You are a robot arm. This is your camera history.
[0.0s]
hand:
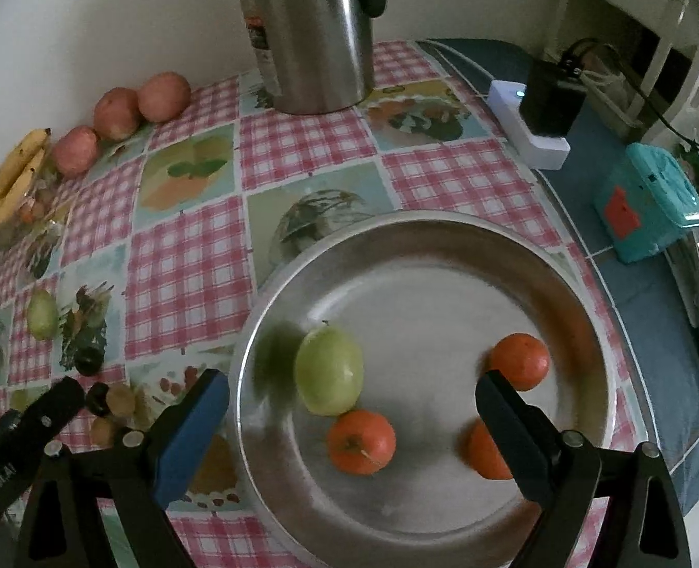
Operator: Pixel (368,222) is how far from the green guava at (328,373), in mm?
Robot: Roughly 95 millimeters.
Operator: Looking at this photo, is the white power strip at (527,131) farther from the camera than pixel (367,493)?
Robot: Yes.
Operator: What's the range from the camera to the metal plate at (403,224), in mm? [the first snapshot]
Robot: Roughly 197 millimeters.
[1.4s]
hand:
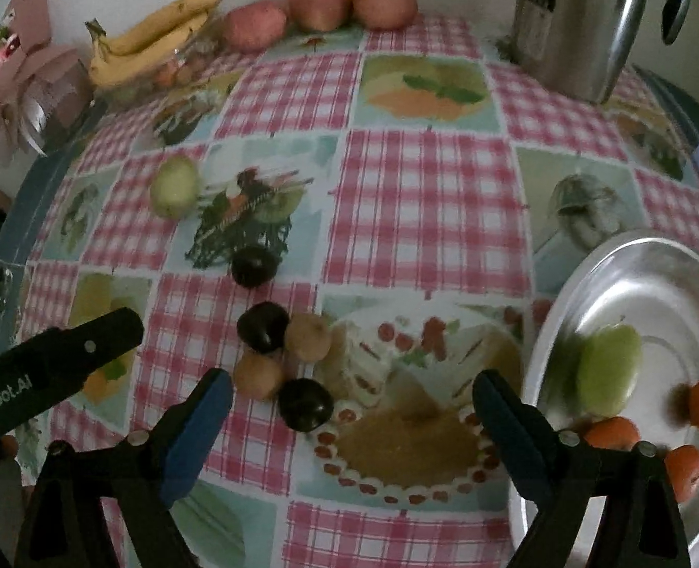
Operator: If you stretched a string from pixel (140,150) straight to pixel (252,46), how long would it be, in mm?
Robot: Roughly 179 millimeters.
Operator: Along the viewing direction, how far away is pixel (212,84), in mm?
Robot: Roughly 284 millimeters.
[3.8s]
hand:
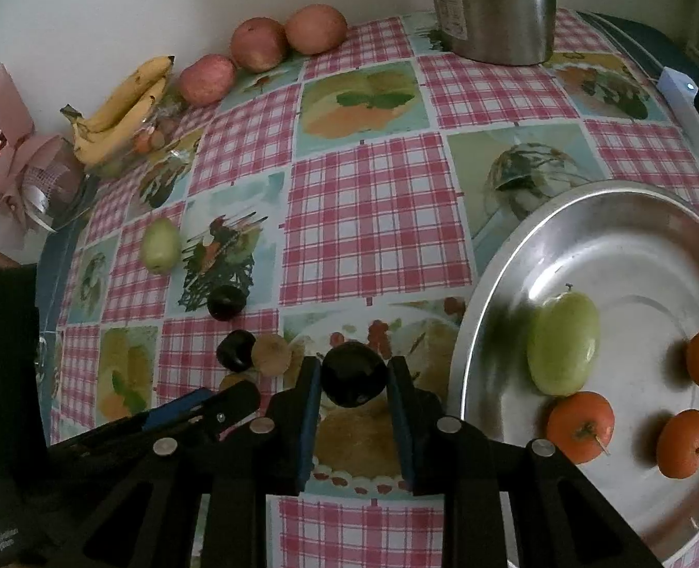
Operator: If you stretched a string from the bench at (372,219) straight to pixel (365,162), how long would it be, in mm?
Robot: Roughly 53 millimeters.
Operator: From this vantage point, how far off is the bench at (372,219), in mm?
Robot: Roughly 207 millimeters.
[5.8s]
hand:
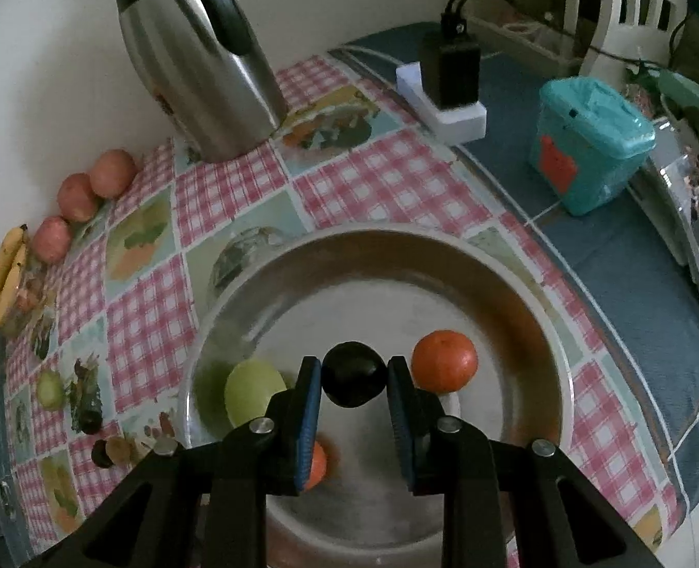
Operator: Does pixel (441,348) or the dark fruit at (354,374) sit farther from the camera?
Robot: Pixel (441,348).
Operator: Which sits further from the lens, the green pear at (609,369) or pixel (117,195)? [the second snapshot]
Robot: Pixel (117,195).
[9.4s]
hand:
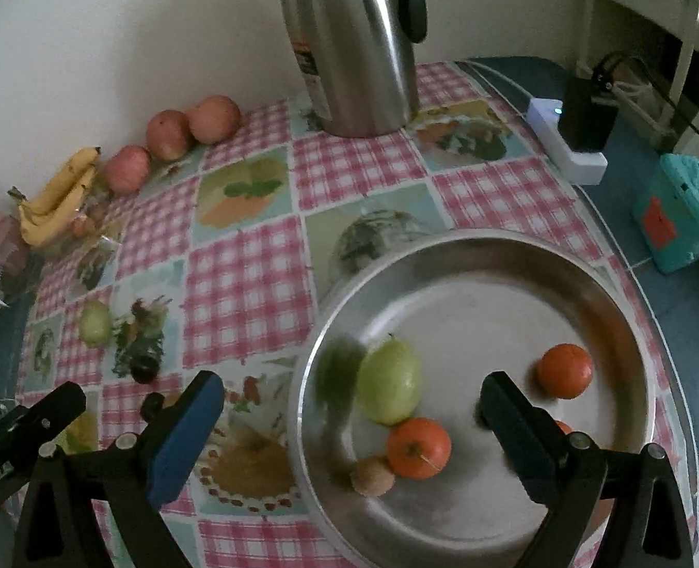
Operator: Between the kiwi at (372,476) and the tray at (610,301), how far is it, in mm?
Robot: Roughly 188 millimeters.
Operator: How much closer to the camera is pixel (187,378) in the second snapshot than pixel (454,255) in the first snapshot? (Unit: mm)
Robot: 31 millimeters.
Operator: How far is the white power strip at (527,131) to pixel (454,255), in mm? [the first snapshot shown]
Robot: Roughly 157 millimeters.
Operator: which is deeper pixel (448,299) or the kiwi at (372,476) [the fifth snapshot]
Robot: Pixel (448,299).
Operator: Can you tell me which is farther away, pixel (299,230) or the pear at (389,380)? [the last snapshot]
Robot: Pixel (299,230).
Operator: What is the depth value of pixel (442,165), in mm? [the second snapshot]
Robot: Roughly 199 millimeters.
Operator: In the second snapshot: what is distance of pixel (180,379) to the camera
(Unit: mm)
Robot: Roughly 175 millimeters.
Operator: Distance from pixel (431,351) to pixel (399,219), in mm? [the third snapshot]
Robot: Roughly 87 millimeters.
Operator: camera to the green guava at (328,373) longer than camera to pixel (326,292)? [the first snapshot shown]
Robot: No.
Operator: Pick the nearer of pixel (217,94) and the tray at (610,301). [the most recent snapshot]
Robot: The tray at (610,301).
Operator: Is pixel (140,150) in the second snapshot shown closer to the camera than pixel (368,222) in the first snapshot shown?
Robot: No.
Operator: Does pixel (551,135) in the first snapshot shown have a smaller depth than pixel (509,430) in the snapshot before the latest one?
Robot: No.
